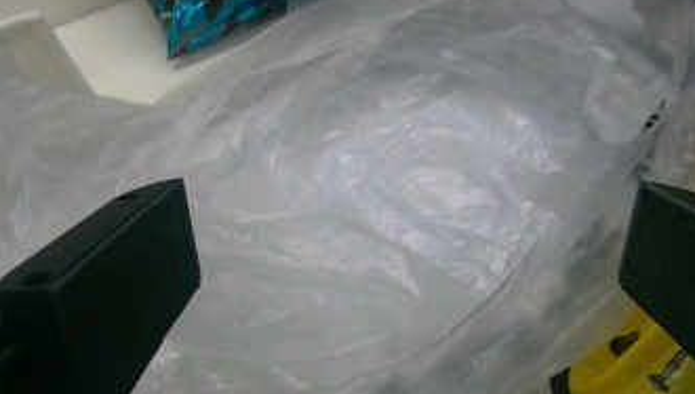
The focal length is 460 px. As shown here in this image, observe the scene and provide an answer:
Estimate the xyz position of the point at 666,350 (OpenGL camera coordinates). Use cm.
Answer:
(10.6, -5.1, -14.3)

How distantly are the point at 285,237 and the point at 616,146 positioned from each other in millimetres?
183

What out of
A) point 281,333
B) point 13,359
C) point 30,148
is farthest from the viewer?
point 30,148

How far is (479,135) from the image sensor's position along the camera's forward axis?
26.5 cm

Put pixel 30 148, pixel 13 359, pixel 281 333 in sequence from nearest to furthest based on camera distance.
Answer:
1. pixel 13 359
2. pixel 281 333
3. pixel 30 148

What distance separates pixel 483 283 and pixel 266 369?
0.317 feet

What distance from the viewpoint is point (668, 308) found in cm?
8.0

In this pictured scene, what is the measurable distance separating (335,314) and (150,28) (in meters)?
0.295

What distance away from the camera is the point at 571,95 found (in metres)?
0.274

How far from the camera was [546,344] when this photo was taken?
0.481ft

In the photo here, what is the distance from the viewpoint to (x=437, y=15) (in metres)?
0.309

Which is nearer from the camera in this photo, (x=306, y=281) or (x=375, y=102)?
(x=306, y=281)

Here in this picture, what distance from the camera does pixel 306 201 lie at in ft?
0.759

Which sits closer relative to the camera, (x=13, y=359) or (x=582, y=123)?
(x=13, y=359)

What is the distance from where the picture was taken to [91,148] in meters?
0.248

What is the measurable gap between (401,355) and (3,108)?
231 mm

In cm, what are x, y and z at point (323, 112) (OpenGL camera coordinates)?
(-1.4, 5.1, -27.9)

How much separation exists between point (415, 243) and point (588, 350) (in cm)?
8.7

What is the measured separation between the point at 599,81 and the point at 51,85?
0.971ft

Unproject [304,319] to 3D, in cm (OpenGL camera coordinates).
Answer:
(-1.7, -5.0, -18.7)

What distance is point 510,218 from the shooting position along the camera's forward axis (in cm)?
22.3

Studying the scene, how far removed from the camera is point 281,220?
0.216 meters

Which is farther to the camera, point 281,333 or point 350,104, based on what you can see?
point 350,104
